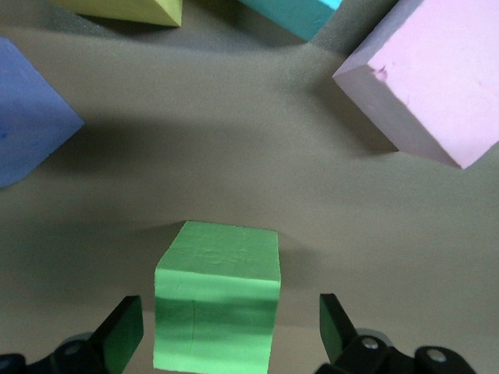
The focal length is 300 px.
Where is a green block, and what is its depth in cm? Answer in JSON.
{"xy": [217, 284], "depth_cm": 14.0}
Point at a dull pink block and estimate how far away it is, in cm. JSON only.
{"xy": [422, 75], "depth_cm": 11.7}
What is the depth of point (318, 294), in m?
0.211
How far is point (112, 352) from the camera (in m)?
0.117
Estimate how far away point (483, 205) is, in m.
0.193
